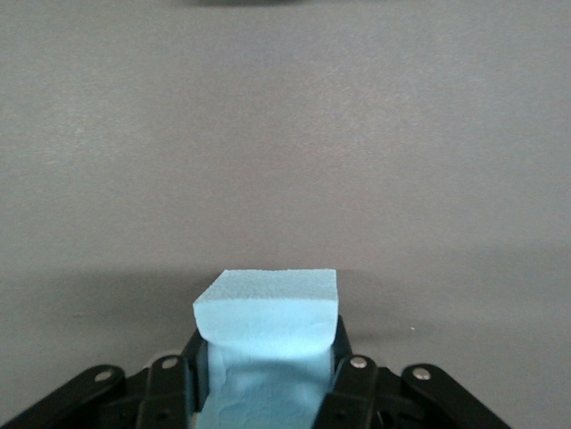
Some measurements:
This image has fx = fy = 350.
Checking: how far is the point at (229, 362) from my camera right now?
(A) 13 cm
(B) 7 cm
-> A
From where this photo was taken, how far away is the point at (271, 391)?
(A) 6 cm
(B) 13 cm
-> B
The point at (412, 277) and the point at (178, 79): distance?
(A) 64 cm
(B) 42 cm
(C) 18 cm
(D) 27 cm
-> C
What's the camera's distance to the point at (178, 79)?
(A) 19 cm
(B) 11 cm
(C) 33 cm
(D) 7 cm
-> A
camera to the point at (557, 133) distance pls
(A) 20 cm
(B) 41 cm
-> A
What's farther from the viewpoint: the point at (111, 395) or the point at (412, 277)?
(A) the point at (412, 277)
(B) the point at (111, 395)
-> A
How far do you reckon the point at (111, 395) is from the point at (271, 391)?
(A) 6 cm
(B) 9 cm
-> A
